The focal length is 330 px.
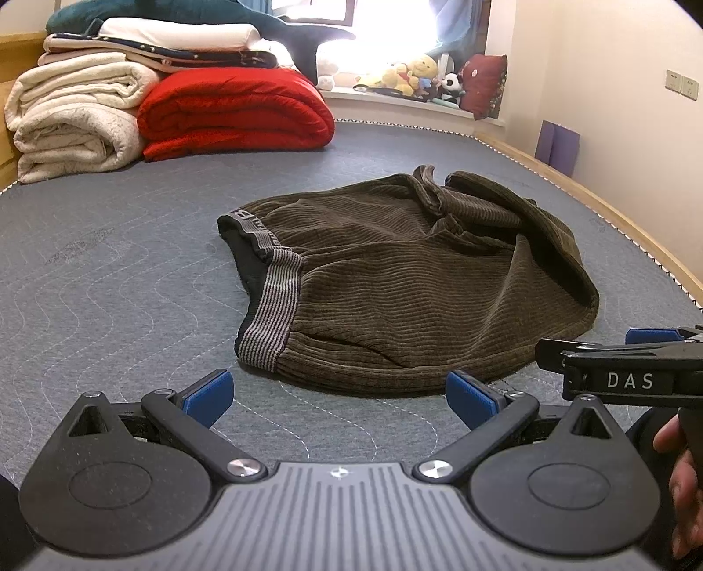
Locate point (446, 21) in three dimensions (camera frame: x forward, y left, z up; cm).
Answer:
(139.9, -60.1, 163.2)

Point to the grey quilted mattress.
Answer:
[110,286]

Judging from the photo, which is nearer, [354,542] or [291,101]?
[354,542]

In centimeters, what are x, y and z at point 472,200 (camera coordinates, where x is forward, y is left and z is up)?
(52.2, -21.7, 15.9)

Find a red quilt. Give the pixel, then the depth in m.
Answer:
(233, 110), 0.747 m

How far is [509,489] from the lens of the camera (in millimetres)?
50

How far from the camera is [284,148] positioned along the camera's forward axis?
2.810ft

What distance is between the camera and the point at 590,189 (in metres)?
1.14

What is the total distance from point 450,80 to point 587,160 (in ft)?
2.64

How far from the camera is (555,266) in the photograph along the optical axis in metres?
0.45

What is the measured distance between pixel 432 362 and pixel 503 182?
0.76 m

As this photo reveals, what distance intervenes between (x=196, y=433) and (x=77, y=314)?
370 millimetres

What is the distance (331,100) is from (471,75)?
0.78m

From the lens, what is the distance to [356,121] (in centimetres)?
130.5

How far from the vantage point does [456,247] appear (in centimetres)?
47.0

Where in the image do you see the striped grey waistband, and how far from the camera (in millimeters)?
[273, 308], 312 millimeters

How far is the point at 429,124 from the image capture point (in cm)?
138.5

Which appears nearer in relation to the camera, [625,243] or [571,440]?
[571,440]

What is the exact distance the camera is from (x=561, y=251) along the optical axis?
440mm

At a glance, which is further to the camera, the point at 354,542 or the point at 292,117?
the point at 292,117
